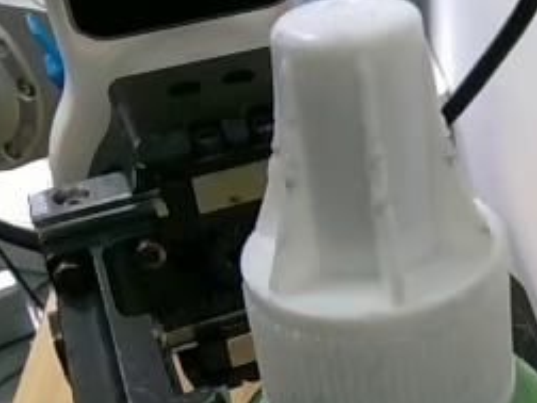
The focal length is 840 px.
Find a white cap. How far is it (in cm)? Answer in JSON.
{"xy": [376, 265], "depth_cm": 8.1}
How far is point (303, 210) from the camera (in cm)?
8.2
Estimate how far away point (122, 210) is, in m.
0.162
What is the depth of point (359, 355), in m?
0.083
